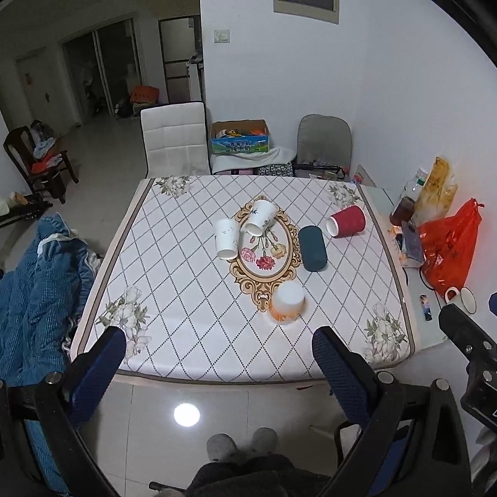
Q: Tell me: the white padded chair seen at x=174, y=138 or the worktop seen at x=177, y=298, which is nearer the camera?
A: It looks like the worktop is nearer.
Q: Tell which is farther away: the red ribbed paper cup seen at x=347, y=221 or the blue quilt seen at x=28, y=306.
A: The more distant is the blue quilt.
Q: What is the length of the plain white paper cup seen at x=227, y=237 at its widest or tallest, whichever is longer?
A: My estimate is 109 millimetres.
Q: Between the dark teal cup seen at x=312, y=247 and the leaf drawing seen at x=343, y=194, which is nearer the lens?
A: It looks like the dark teal cup is nearer.
